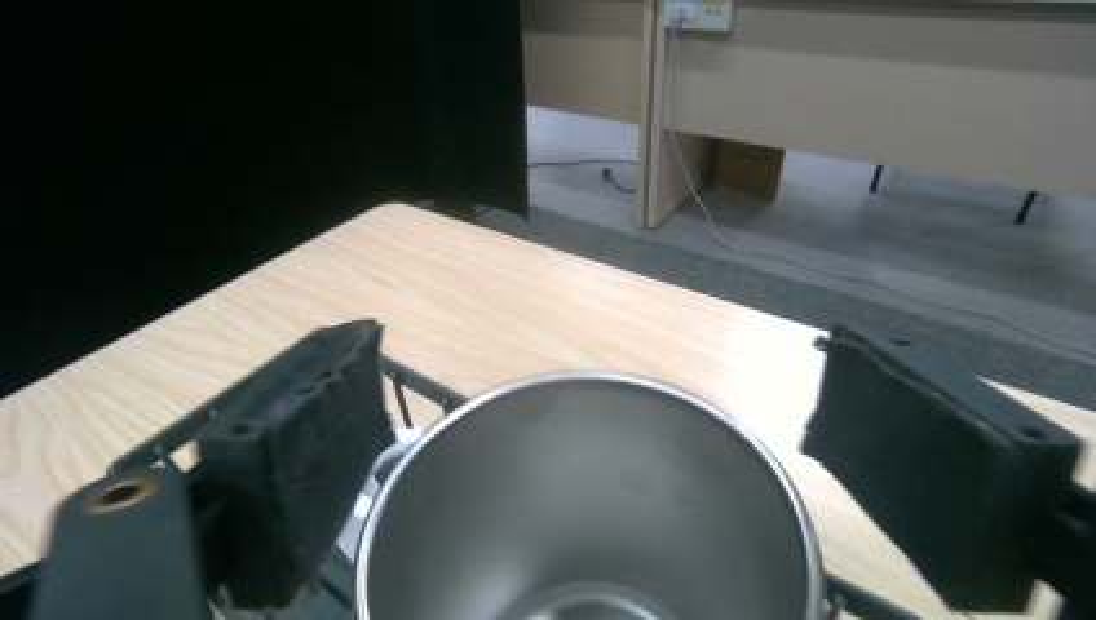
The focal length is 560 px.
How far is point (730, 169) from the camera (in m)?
1.878
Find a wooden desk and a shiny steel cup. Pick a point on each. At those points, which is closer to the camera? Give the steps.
Wooden desk: at (831, 89), depth: about 129.7 cm
Shiny steel cup: at (588, 517), depth: about 14.8 cm
Compare the depths: 14.8 < 129.7
Closer: shiny steel cup
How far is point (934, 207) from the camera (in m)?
1.790
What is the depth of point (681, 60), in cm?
144.7
